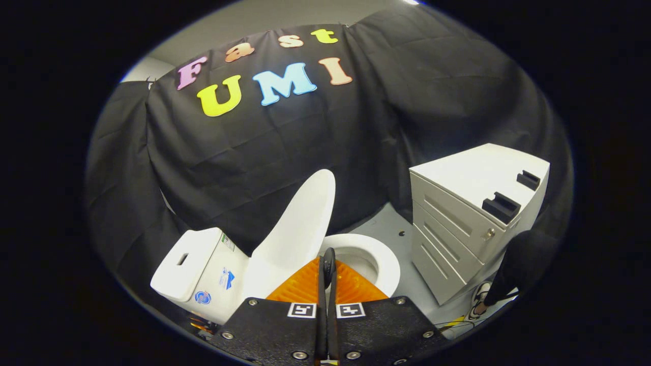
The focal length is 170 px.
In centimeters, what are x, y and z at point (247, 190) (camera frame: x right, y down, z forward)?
(-51.0, 0.7, 93.0)

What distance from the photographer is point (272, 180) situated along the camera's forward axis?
958mm

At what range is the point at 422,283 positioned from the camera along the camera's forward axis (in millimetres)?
531

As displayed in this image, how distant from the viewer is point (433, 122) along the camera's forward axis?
742mm

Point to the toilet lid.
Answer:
[300, 224]

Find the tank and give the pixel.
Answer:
[196, 267]

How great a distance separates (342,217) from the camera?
1.167 m

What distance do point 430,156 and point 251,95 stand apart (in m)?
1.206

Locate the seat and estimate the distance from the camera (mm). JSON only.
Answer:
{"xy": [389, 264], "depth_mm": 334}

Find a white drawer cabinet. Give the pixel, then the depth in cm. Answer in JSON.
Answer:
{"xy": [457, 224], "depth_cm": 29.1}

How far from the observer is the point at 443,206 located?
34.2 cm

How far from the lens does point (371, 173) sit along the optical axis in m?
1.165

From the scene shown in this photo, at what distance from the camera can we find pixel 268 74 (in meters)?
0.761

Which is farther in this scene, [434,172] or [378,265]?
[434,172]

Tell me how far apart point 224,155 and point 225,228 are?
551 mm

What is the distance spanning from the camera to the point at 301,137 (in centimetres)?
93.7

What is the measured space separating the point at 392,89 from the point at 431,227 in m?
0.958

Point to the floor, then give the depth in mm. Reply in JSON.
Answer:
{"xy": [387, 224], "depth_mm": 1051}

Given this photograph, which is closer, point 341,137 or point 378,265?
point 378,265

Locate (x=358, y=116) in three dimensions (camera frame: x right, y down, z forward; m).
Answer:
(0.182, -0.564, 1.001)

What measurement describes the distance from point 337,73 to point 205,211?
4.516ft

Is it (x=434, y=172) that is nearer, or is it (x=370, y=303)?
(x=370, y=303)
